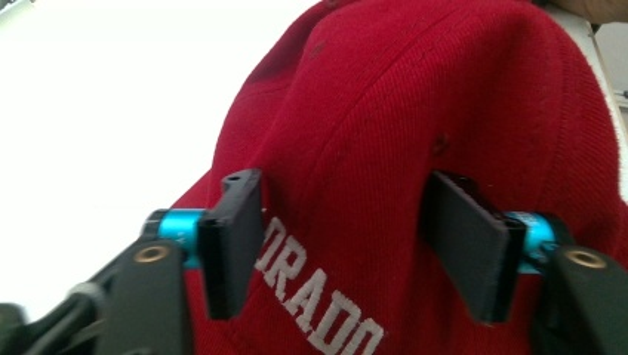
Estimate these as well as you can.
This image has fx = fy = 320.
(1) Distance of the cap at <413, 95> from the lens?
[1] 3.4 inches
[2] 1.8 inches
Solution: [1]
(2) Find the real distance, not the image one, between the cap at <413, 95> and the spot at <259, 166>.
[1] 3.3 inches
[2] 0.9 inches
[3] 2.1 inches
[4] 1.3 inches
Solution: [3]
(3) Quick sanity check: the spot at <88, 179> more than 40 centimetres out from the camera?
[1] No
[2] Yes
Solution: [1]
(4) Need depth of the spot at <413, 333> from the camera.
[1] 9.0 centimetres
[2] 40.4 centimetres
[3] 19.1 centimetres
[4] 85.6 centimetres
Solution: [1]
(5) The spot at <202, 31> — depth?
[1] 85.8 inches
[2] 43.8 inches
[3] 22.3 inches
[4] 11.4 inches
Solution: [4]
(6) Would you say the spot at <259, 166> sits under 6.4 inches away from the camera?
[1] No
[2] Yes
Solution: [2]
